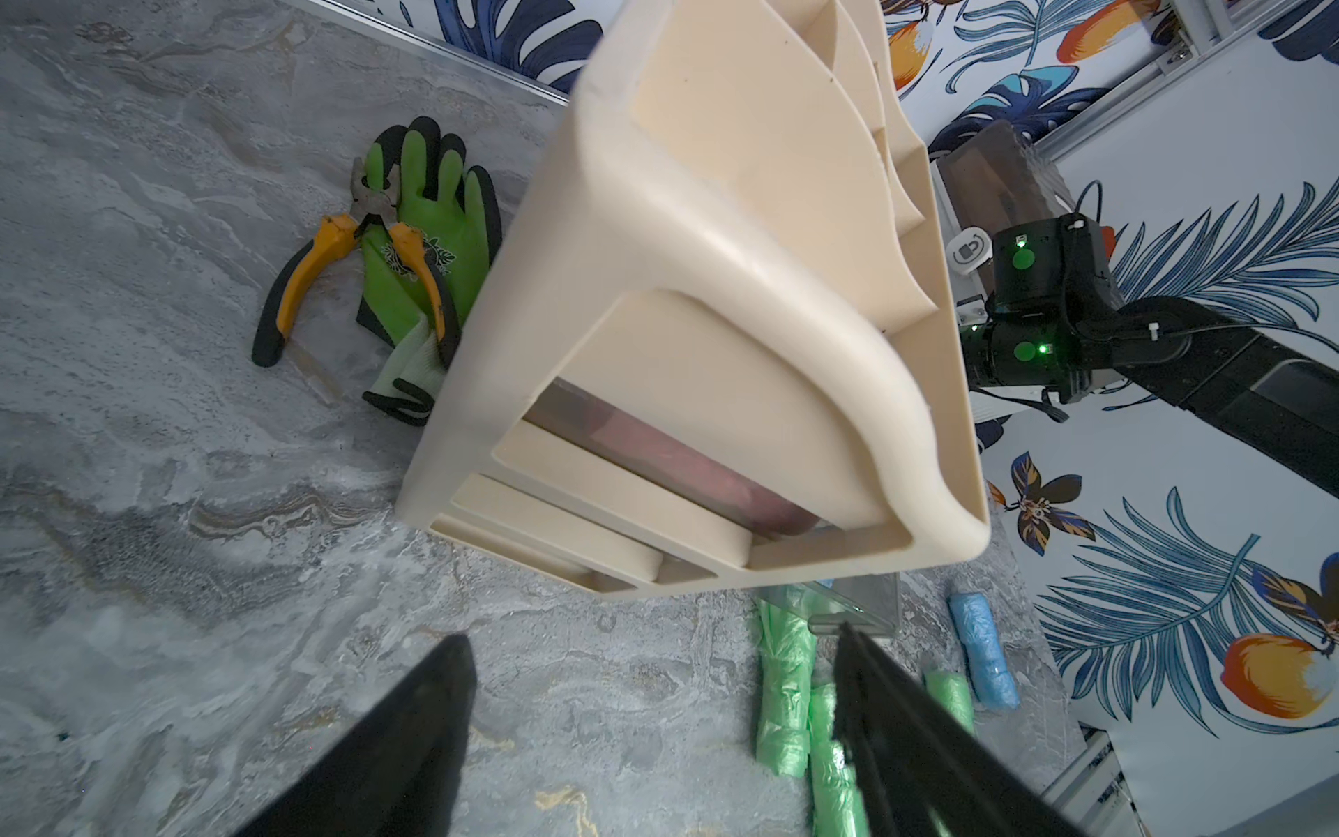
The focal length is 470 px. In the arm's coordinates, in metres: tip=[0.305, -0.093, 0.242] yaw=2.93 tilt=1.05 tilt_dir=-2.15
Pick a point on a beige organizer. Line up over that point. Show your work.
Beige organizer: pixel (704, 413)
Where the gripper would land: (447, 658)
Error right in the image ~ 0.011 m
Error up in the image ~ 0.054 m
Image right, in the arm's axes = (cos(yaw), sin(yaw)) = (cos(2.93), sin(2.93)) = (-0.978, 0.210)
Image up, in the arm's axes = (-sin(yaw), cos(yaw)) = (-0.210, -0.978)
Move = error right * image right + error up * image up = 0.011 * (-0.978, 0.210) + 0.054 * (-0.210, -0.978) = (-0.022, -0.051) m
Target = tip + move = (0.305, -0.093) + (-0.022, -0.051) = (0.283, -0.144) m
Length of the move = sqrt((-0.022)**2 + (-0.051)**2) = 0.056 m
Already lined up (within 0.02 m)? 0.056 >= 0.02, so no
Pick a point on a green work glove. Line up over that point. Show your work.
Green work glove: pixel (448, 201)
Where the gripper would land: (447, 658)
Error right in the image ~ -0.059 m
Error up in the image ~ 0.291 m
Image right, in the arm's axes = (cos(yaw), sin(yaw)) = (cos(2.93), sin(2.93)) = (-0.978, 0.210)
Image up, in the arm's axes = (-sin(yaw), cos(yaw)) = (-0.210, -0.978)
Move = error right * image right + error up * image up = -0.059 * (-0.978, 0.210) + 0.291 * (-0.210, -0.978) = (-0.003, -0.297) m
Target = tip + move = (0.305, -0.093) + (-0.003, -0.297) = (0.302, -0.390) m
Length of the move = sqrt((-0.003)**2 + (-0.297)**2) = 0.297 m
Already lined up (within 0.02 m)? 0.297 >= 0.02, so no
